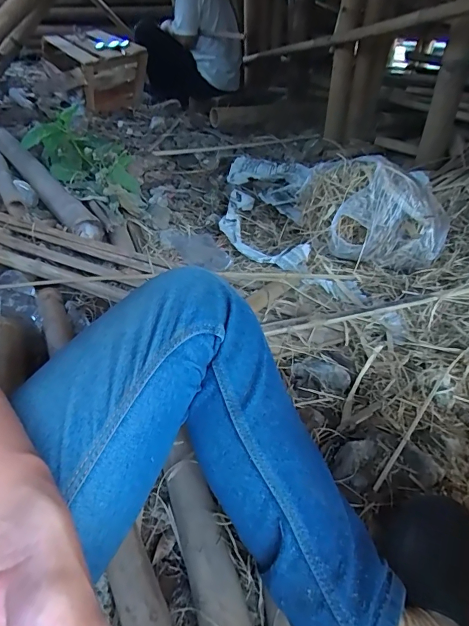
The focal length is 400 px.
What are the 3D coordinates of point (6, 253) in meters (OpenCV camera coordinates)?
(-0.476, -0.125, 0.812)

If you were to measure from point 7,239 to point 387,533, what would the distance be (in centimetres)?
88.6

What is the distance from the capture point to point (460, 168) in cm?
135.9

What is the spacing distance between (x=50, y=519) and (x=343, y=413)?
20.15 inches

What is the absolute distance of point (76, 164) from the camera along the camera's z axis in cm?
118.1

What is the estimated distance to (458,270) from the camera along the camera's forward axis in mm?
878

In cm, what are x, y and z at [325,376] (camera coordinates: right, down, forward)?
(15.9, 11.1, 70.0)

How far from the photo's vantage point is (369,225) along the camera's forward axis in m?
0.872

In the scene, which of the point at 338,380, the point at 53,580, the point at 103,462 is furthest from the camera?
the point at 338,380

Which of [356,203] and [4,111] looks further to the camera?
[4,111]

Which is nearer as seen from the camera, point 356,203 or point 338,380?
point 338,380

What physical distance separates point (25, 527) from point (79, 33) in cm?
245.0

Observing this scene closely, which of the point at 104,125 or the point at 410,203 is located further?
the point at 104,125

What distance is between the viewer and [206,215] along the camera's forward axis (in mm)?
1184

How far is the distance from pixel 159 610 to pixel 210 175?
4.380 feet

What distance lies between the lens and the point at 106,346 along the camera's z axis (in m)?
0.376

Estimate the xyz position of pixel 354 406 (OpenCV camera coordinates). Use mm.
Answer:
(201, 156, 673)

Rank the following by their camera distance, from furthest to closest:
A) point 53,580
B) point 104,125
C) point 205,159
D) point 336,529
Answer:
point 104,125, point 205,159, point 336,529, point 53,580

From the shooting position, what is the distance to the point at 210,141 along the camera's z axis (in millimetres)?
1737

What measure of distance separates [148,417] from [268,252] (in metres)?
0.741

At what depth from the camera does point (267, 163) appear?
1.460 metres

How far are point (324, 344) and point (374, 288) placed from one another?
0.223 metres

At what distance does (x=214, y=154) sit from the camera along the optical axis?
1518 mm
